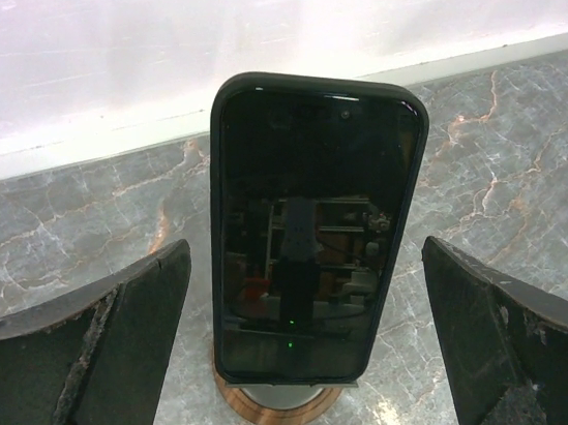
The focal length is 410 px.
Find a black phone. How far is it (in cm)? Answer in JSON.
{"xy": [318, 156], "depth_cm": 14.1}
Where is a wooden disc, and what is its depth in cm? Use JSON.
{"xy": [271, 419], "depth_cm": 25.3}
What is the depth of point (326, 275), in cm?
16.7
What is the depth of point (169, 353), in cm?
12.9
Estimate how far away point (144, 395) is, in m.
0.109
